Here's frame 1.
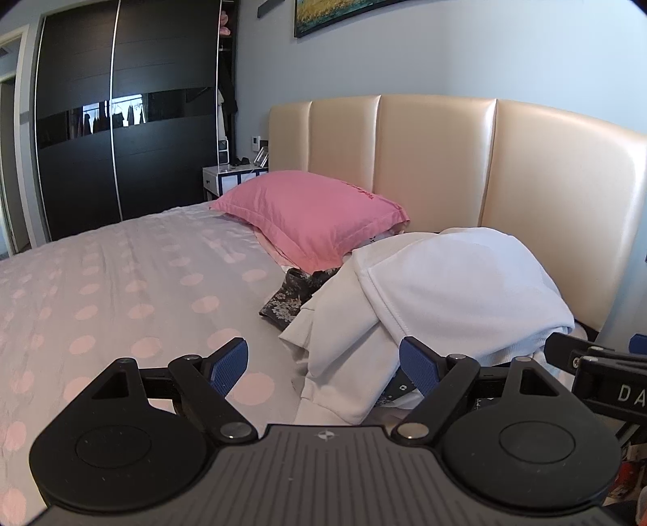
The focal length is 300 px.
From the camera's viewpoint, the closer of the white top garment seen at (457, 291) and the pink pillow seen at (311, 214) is the white top garment.
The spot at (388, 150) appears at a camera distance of 1.077 m.
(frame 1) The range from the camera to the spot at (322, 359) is 0.452 m.
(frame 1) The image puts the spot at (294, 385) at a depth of 0.493 m.
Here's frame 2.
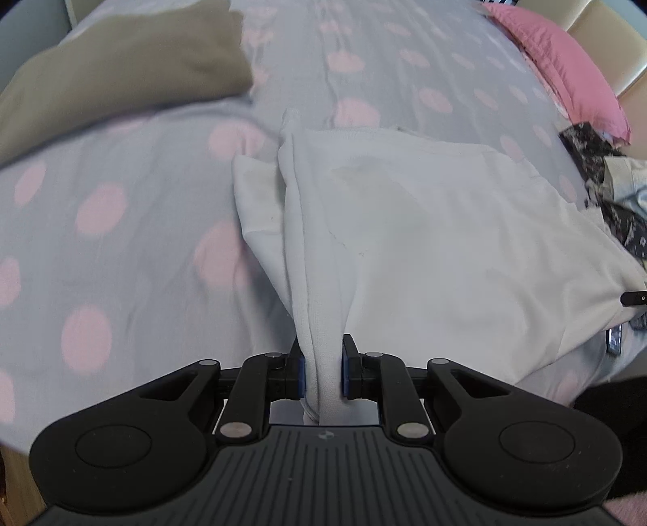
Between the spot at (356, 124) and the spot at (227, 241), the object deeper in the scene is the spot at (356, 124).
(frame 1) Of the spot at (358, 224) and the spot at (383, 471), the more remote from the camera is the spot at (358, 224).
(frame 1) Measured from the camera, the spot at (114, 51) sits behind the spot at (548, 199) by 0.924 m.
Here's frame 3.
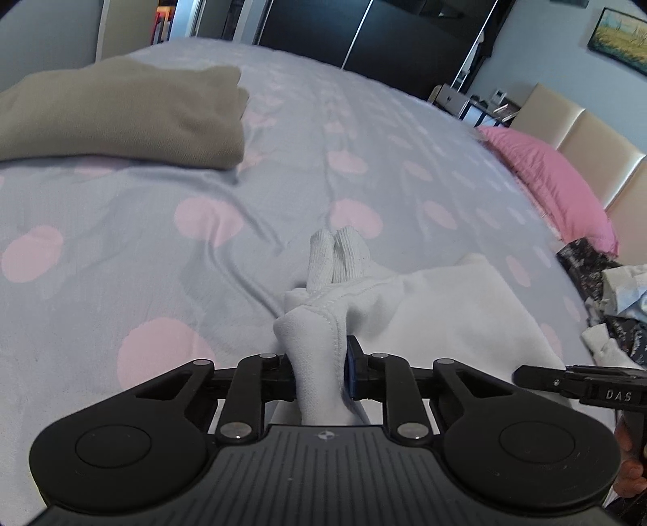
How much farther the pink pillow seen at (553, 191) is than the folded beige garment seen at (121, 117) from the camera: 0.599 m.
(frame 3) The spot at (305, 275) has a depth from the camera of 0.277 m.
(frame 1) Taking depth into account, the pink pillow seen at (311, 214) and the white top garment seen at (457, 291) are 0.710 m apart.
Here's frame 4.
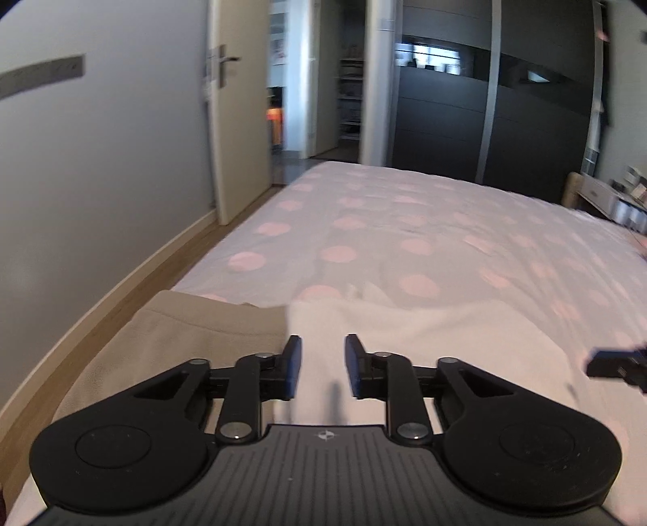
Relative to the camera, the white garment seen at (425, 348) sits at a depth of 0.266 m.
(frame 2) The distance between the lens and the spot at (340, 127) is 0.376 m.
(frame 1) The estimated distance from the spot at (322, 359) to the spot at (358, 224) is 0.630 m.
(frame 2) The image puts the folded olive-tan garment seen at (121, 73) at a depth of 0.275 m.
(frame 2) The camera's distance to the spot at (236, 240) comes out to 0.296 m.
